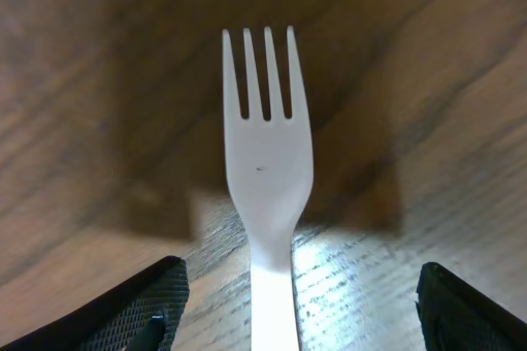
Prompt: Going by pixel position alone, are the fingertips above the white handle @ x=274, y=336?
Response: Yes.

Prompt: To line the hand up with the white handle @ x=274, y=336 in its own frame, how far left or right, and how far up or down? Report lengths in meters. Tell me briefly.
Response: Move the gripper 0.009 m left and 0.030 m down.

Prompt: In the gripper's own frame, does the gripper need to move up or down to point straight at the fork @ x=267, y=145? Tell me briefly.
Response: The gripper should go up.

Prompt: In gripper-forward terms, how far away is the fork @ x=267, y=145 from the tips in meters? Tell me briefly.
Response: Still 0.020 m.

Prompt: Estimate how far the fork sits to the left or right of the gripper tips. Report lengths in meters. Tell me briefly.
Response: It's 0.010 m left.

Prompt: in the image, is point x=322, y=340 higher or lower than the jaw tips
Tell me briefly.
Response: Point x=322, y=340 is lower in the image.

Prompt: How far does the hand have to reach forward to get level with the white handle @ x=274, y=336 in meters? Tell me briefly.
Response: Estimated 0.007 m.

